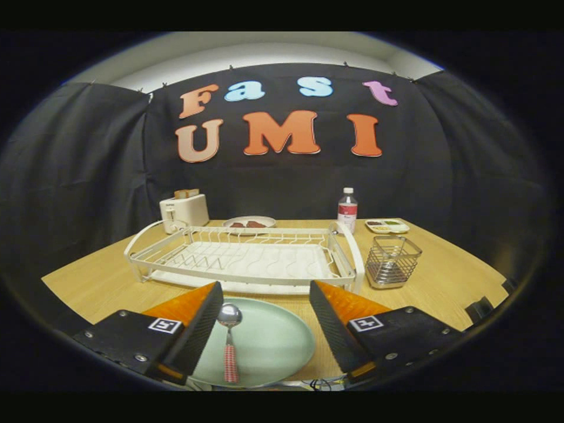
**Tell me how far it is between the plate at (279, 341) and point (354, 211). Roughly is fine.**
roughly 19 inches

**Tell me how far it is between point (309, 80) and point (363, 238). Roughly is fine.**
roughly 33 inches

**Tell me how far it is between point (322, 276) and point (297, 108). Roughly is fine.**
roughly 31 inches

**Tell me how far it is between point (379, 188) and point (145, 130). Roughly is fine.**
roughly 53 inches

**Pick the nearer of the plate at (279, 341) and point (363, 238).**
the plate at (279, 341)

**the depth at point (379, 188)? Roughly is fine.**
roughly 32 inches

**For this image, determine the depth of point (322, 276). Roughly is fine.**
roughly 15 inches

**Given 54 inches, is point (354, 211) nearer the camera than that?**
yes

